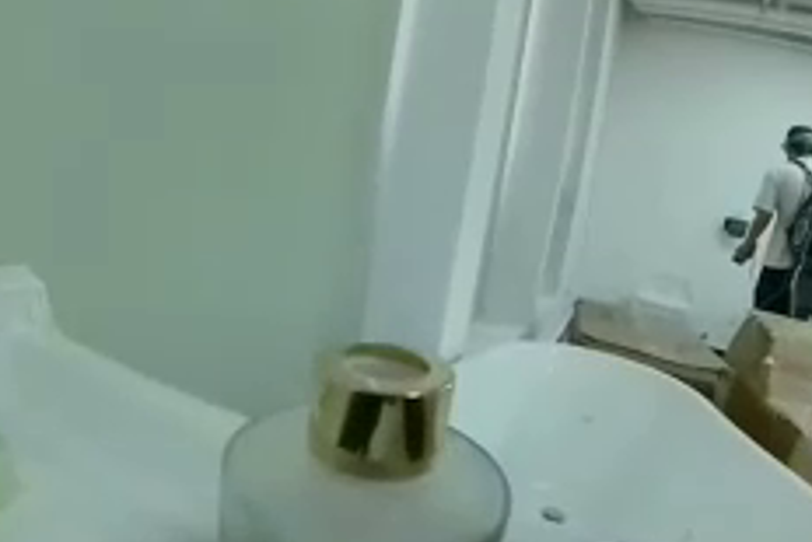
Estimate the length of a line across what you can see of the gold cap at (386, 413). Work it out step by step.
Physical size ≈ 2.6 cm
Edge pixels: (315, 399), (446, 425)
Size in pixels = √((446 − 315)² + (425 − 399)²) = 134 px
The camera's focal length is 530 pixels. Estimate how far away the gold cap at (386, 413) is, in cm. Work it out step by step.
Distance from the camera = focal length × physical size / size in pixels = 530 × 2.6 / 134 = 10.3 cm
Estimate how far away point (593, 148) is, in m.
2.908
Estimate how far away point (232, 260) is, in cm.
68.5
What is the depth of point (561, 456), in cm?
131.8
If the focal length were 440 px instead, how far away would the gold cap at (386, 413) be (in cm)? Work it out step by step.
Distance from the camera = focal length × physical size / size in pixels = 440 × 2.6 / 134 = 8.5 cm
